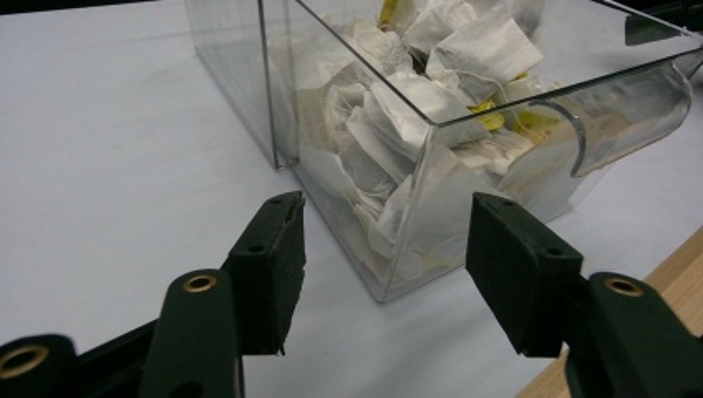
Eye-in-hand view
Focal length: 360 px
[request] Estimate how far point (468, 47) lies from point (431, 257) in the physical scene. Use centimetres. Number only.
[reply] 11
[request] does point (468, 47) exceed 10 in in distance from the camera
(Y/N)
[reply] N.
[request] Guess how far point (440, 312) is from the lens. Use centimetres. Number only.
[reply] 16
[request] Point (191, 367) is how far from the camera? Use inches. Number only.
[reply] 2
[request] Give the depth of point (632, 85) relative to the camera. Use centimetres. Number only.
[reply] 12
